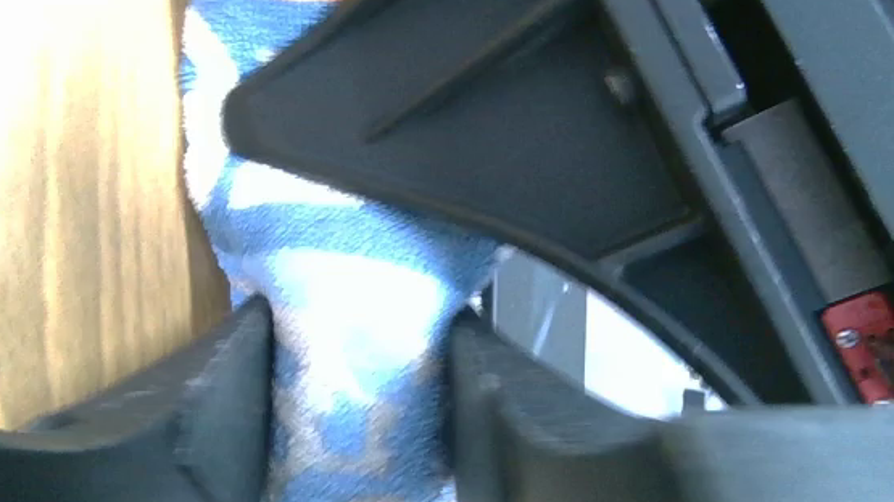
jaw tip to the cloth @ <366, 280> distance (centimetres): 2.8
